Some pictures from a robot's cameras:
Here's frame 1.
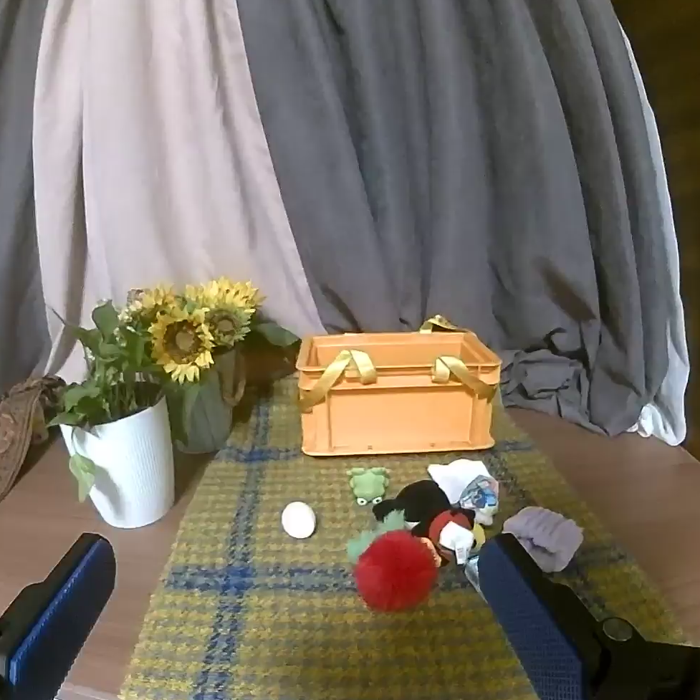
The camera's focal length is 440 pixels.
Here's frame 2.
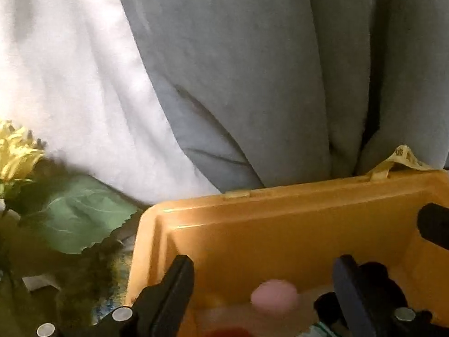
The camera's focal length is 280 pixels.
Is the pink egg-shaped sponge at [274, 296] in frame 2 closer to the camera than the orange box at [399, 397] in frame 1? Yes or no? yes
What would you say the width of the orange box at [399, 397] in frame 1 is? 0.284 metres
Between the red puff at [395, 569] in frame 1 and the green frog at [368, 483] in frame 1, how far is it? 0.178 metres
